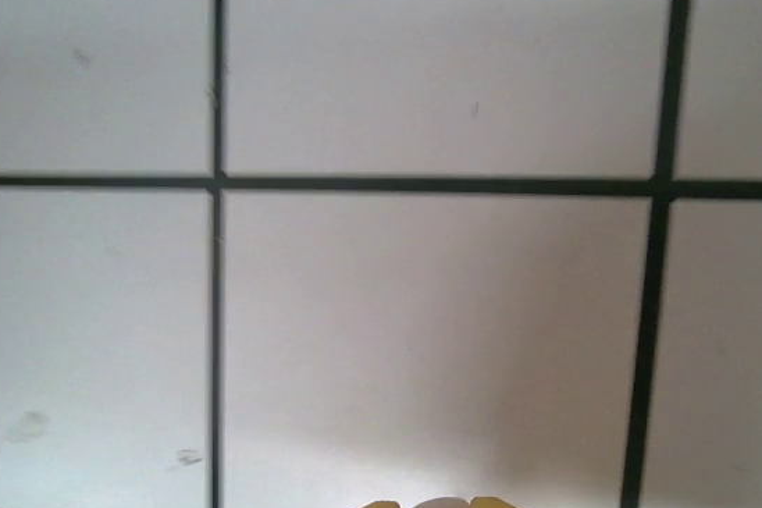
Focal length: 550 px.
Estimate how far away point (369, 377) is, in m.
0.126
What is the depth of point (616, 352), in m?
0.109
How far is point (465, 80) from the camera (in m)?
0.113
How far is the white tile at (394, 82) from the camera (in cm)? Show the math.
True size ≈ 9.5 cm
Endpoints: (227, 82), (658, 82)
Size in the image = 658 - 227 = 431 px
Depth = focal length · true size / size in the image = 550 · 9.5 / 431 = 12.1 cm
